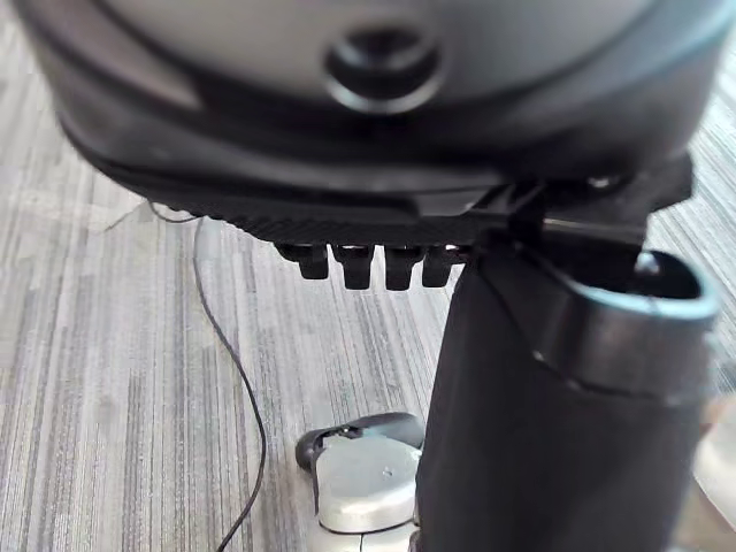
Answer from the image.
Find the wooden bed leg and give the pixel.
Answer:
not in view
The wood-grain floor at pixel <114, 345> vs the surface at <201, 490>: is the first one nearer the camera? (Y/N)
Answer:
N
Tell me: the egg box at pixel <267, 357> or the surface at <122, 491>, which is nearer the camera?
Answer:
not found
